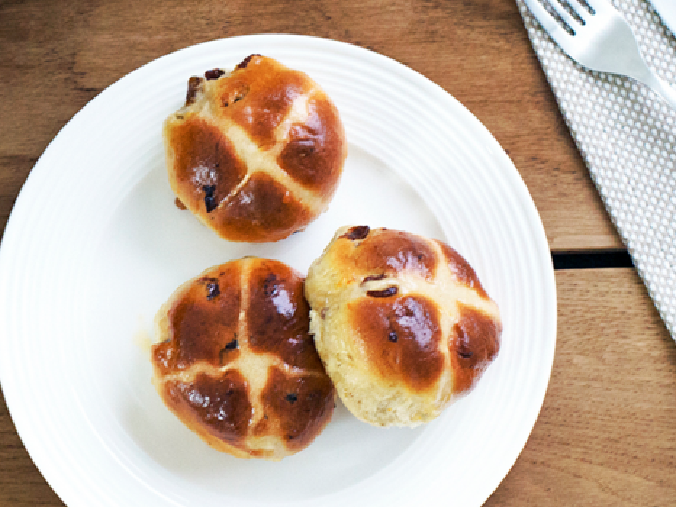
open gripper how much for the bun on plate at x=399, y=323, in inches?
2.8
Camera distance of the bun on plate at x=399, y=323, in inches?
12.9
